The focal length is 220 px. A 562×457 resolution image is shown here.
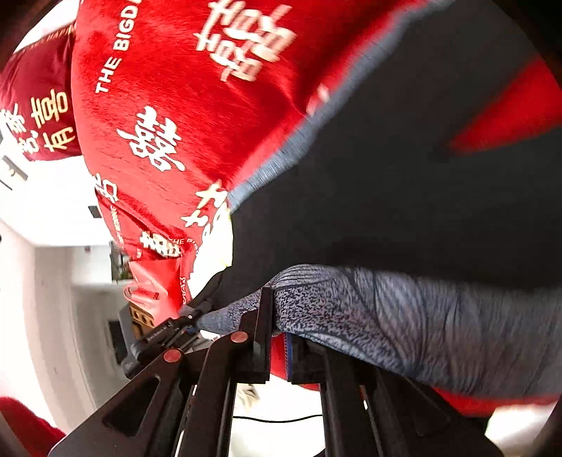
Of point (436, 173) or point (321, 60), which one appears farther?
point (321, 60)

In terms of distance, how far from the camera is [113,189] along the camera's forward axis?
60.6 cm

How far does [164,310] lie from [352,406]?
1.329 meters

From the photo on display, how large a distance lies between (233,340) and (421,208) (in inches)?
5.96

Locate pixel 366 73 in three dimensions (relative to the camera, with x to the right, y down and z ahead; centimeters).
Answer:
(9.4, -18.1, 17.2)

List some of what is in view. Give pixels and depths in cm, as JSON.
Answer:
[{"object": "blanket", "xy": [183, 105], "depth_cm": 35.0}]

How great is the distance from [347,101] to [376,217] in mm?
139

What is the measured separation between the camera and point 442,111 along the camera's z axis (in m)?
0.113

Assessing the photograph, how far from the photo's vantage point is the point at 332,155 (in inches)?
8.76

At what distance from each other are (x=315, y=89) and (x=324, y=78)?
0.078ft

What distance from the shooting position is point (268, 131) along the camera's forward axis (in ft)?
1.335

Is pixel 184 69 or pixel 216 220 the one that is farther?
pixel 216 220

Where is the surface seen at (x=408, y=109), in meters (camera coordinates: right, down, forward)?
(0.111, -0.112, 0.140)

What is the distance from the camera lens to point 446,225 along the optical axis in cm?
11.9

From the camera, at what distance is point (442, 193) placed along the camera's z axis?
0.399ft

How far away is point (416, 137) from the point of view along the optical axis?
13.8cm

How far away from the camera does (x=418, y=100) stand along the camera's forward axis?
0.423 feet

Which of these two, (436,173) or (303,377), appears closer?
(303,377)
